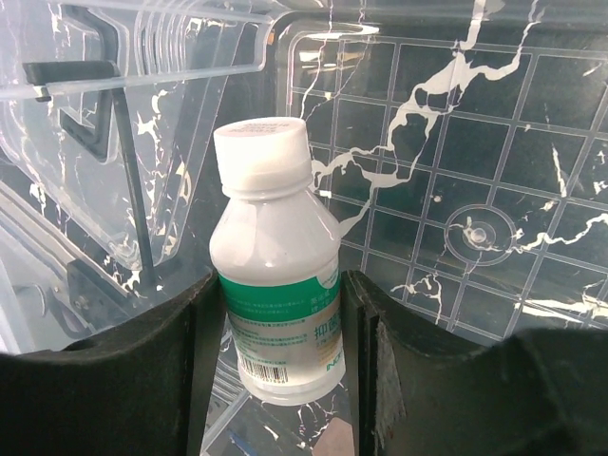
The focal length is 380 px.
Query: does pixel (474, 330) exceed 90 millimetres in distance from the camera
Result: Yes
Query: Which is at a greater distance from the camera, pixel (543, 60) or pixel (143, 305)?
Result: Pixel (143, 305)
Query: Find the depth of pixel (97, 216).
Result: Approx. 287 millimetres
